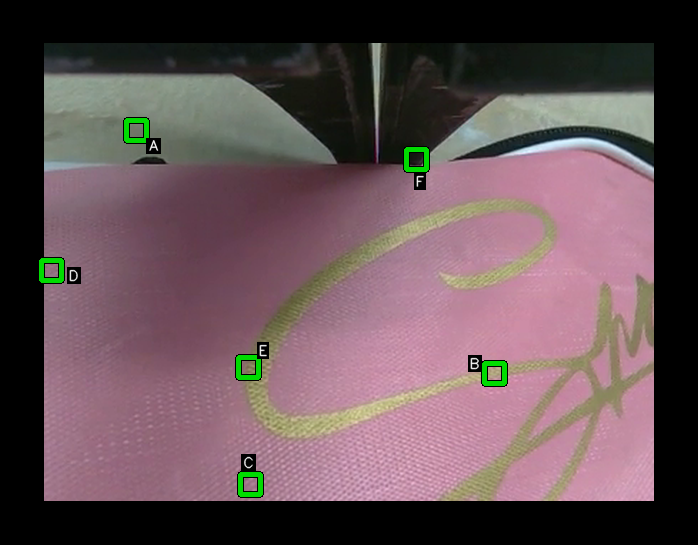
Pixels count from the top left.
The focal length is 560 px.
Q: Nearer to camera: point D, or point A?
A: point D
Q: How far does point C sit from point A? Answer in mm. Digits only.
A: 92
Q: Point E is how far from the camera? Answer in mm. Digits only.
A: 88
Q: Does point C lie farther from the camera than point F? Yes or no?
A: no
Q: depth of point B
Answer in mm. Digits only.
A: 98
